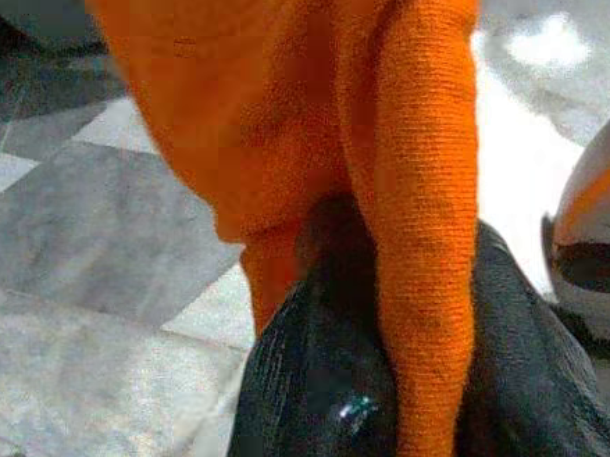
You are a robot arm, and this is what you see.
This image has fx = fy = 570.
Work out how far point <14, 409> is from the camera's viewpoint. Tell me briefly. Close to 34.7 inches.
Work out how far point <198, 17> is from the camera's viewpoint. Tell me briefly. Close to 3.7 inches.
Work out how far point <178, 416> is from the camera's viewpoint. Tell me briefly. Close to 32.8 inches.
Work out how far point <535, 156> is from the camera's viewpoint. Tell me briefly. Close to 35.3 inches.
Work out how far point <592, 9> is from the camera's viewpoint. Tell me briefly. Close to 39.9 inches.
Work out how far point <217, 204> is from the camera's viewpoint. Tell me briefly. Close to 4.9 inches.
